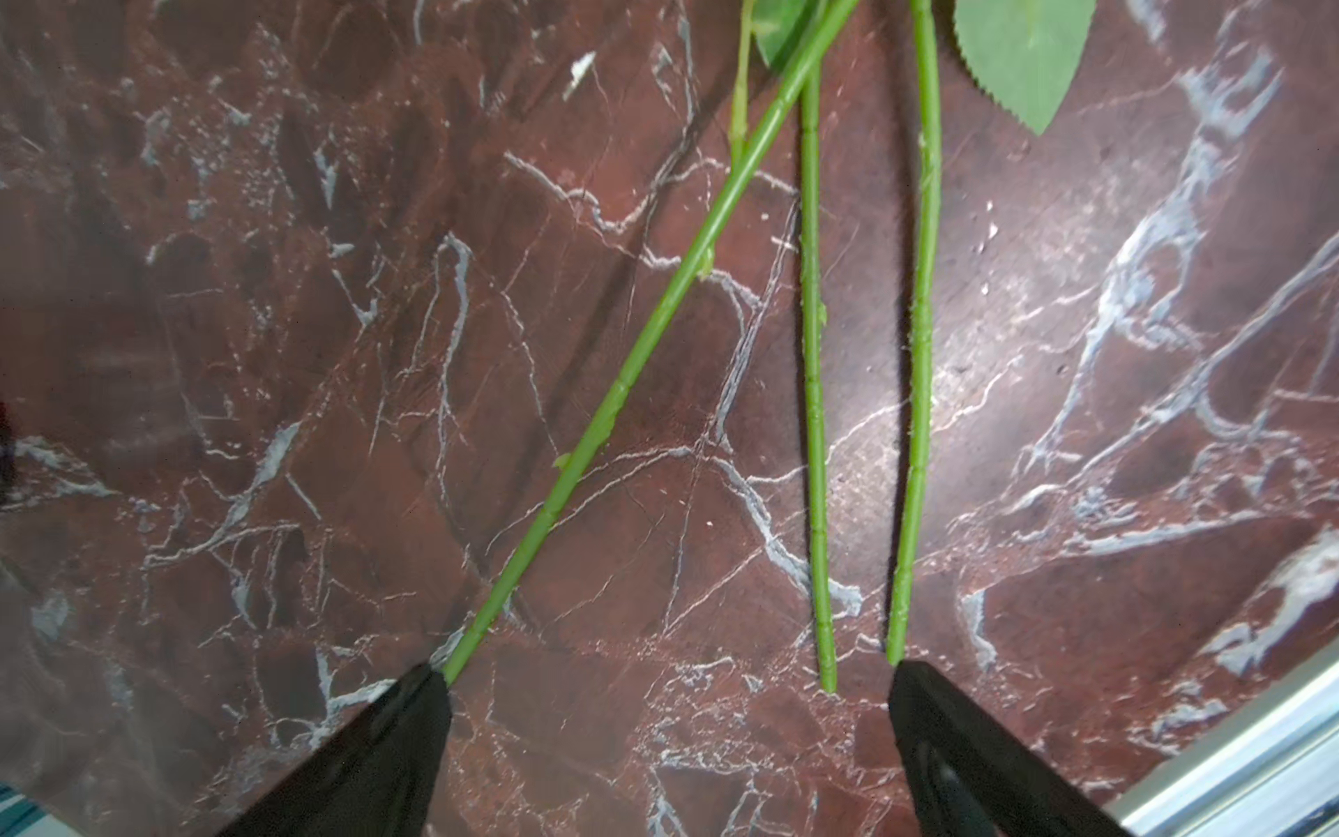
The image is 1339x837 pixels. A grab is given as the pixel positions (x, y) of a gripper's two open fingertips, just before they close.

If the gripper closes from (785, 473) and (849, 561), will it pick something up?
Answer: No

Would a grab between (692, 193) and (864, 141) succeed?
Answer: No

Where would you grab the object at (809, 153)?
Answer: [[773, 450], [856, 444]]

